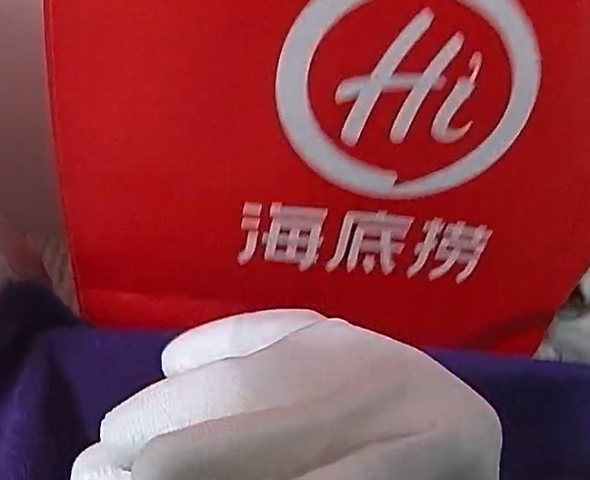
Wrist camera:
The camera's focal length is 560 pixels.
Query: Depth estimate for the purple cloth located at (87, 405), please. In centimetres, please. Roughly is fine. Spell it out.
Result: twenty-one centimetres
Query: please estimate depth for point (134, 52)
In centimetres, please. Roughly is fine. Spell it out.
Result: sixteen centimetres
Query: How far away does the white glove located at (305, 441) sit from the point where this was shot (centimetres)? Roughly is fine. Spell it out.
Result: nine centimetres
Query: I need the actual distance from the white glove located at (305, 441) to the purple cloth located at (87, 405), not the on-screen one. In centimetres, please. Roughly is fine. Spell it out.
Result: fifteen centimetres
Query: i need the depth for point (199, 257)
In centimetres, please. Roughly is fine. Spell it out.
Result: twenty-one centimetres
